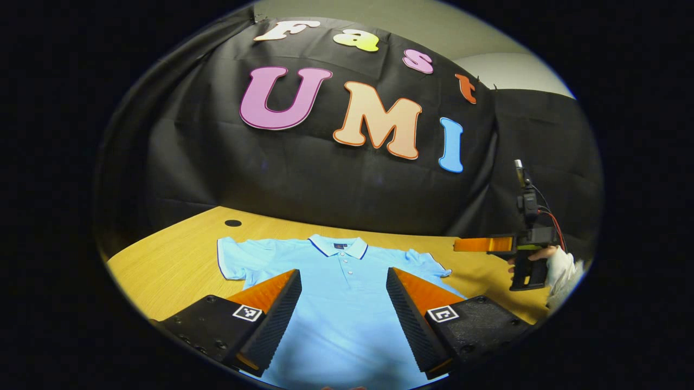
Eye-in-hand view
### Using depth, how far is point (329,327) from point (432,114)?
793 mm

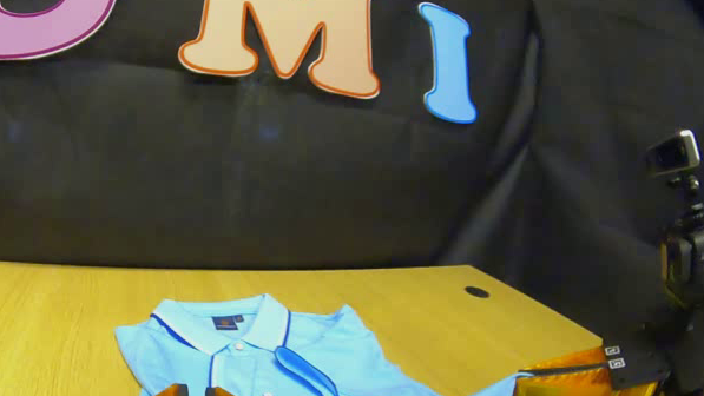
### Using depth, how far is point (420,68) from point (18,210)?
692 mm

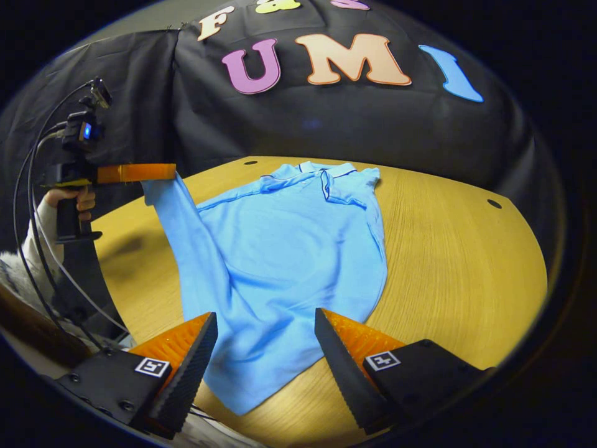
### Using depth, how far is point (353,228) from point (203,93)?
950 mm

